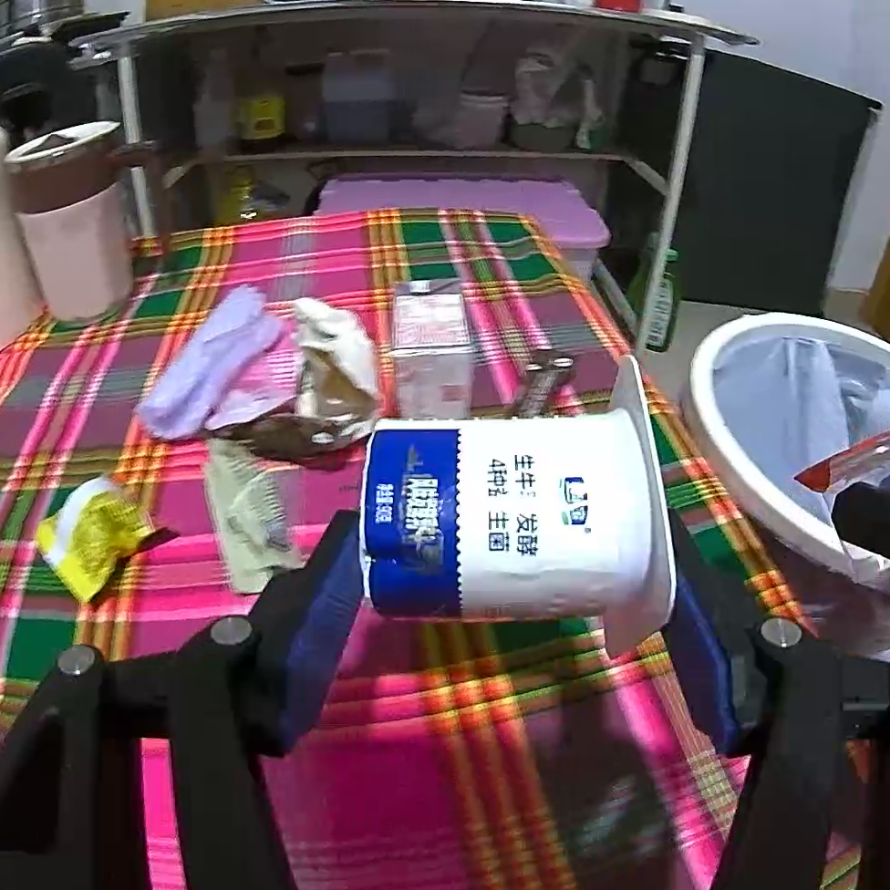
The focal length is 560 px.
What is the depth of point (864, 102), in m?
1.111
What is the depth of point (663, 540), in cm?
9.7
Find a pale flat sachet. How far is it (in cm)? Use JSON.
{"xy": [250, 514], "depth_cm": 20.9}
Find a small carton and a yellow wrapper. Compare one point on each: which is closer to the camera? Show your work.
Small carton: at (430, 350), depth ≈ 24.3 cm
Yellow wrapper: at (90, 537), depth ≈ 17.4 cm
Depths: 17.4 < 24.3
Answer: yellow wrapper
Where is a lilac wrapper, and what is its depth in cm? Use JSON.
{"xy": [209, 368], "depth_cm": 26.8}
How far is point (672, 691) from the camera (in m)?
0.173
